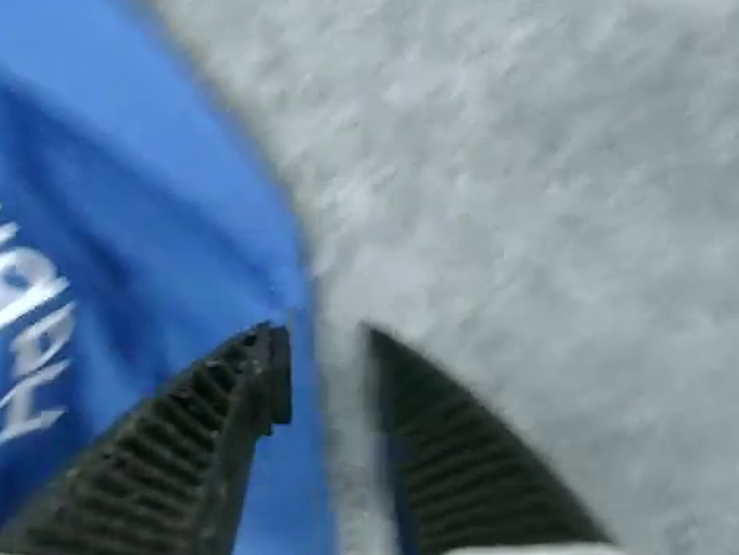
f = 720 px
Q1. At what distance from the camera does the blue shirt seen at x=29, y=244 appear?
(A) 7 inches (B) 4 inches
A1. A

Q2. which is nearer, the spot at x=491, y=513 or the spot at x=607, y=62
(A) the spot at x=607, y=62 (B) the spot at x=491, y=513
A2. B

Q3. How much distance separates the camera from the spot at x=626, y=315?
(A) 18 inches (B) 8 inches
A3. B

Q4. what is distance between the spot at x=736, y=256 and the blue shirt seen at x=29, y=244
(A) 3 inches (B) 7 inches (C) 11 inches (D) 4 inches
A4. B

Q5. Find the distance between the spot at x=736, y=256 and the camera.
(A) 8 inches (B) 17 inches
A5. A

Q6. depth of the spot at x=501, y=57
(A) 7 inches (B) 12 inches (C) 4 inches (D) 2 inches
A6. A

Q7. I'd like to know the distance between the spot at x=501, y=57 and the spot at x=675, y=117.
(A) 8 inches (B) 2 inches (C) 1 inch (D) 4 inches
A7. B

